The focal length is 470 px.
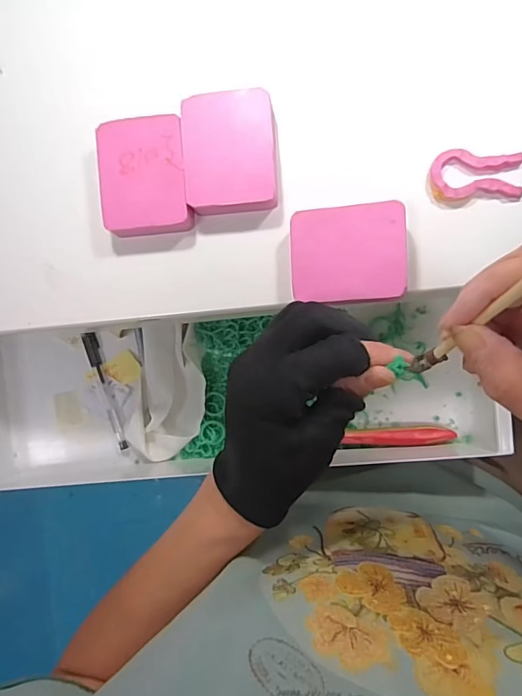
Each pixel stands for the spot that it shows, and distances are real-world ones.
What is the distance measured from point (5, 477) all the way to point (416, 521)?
14.47 inches

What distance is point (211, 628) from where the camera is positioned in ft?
0.687

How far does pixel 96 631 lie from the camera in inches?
11.69

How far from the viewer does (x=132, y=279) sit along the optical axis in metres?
0.336

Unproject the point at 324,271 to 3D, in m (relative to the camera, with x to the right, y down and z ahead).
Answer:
(0.040, -0.048, 0.300)

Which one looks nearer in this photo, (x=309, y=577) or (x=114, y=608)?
(x=309, y=577)

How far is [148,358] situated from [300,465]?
0.247m

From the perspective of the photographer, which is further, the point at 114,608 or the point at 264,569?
the point at 114,608

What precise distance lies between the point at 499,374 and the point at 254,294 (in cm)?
18.8

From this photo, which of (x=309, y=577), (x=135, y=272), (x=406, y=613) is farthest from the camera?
(x=135, y=272)

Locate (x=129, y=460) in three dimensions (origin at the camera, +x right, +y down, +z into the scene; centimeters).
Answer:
(-12.9, 11.1, 45.9)

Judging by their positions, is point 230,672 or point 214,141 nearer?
point 230,672

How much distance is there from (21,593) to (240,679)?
5.189 ft

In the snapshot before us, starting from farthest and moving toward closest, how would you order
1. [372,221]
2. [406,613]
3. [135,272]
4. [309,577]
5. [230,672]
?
[135,272] → [372,221] → [309,577] → [406,613] → [230,672]

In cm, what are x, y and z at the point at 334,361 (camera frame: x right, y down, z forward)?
(3.6, 0.7, 23.0)

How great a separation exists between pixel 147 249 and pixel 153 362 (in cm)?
13.9

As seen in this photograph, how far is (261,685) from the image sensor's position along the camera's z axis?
7.10 inches

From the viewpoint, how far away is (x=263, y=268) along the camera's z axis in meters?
0.325

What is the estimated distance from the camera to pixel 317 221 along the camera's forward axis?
11.83 inches

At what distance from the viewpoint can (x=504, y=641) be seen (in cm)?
19.8

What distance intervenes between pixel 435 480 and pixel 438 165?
0.837ft

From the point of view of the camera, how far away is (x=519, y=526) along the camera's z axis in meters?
0.335

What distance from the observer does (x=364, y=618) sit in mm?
209
